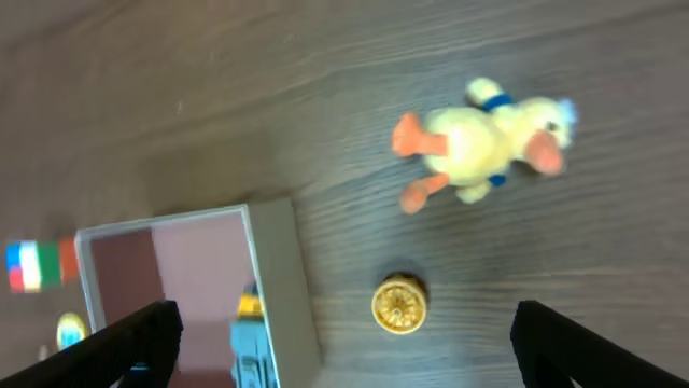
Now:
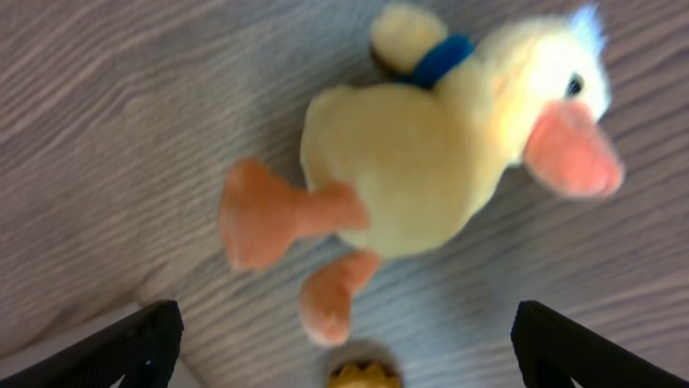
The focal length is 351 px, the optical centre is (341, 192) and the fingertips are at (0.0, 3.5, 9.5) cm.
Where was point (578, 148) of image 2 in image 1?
[546, 148]
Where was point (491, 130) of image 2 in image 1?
[511, 135]
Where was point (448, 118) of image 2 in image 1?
[493, 124]
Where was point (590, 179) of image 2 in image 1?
[549, 162]
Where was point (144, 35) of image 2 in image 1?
[356, 65]
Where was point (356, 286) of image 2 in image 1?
[432, 190]
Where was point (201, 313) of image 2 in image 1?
[324, 215]
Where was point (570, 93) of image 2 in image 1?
[548, 128]
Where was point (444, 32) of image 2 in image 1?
[501, 92]
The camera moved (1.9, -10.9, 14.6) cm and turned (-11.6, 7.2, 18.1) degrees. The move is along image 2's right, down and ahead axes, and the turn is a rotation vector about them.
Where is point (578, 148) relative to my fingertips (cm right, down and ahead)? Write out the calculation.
Match in image 1: (546, 148)
Lens distortion: small
Without the rotation = (546, 148) rotated by (11.6, -7.2, -18.1) degrees = (468, 23)
Disparity in y = 23 - 148 = -125 px
Pixels from centre = 23 - 192 = -169 px
Depth = (focal length × move down - pixels from centre × move ahead) / disparity = (351 × (-10.9) - (-169) × 14.6) / (-125) = (-3825.9 - (-2467.4)) / (-125) = -1358.5 / (-125) = 10.9 cm
Right of the camera = (x - centre x) × depth / focal length = (578 - 341) × 10.9 / 351 = 7.4 cm
Down from the camera = (y - centre y) × depth / focal length = (148 - 192) × 10.9 / 351 = -1.4 cm
Offset = (right, down, depth) - fingertips = (7.4, -1.4, 10.9) - (0.0, 3.5, 9.5) = (7.4, -4.9, 1.4) cm
If I closed now, would that point be between the fingertips? no
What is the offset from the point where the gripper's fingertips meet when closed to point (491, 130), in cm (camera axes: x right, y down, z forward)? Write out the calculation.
Match in image 1: (511, 135)
Lens distortion: small
Without the rotation = (511, 135) rotated by (11.6, -7.2, -18.1) degrees = (432, 19)
Disparity in y = 19 - 130 = -111 px
Pixels from centre = 19 - 192 = -173 px
Depth = (focal length × move down - pixels from centre × move ahead) / disparity = (351 × (-10.9) - (-173) × 14.6) / (-111) = (-3825.9 - (-2525.8)) / (-111) = -1300.1 / (-111) = 11.7 cm
Right of the camera = (x - centre x) × depth / focal length = (491 - 341) × 11.7 / 351 = 5.0 cm
Down from the camera = (y - centre y) × depth / focal length = (130 - 192) × 11.7 / 351 = -2.1 cm
Offset = (right, down, depth) - fingertips = (5.0, -2.1, 11.7) - (0.0, 3.5, 9.5) = (5.0, -5.6, 2.2) cm
If I closed now, would that point be between the fingertips? no
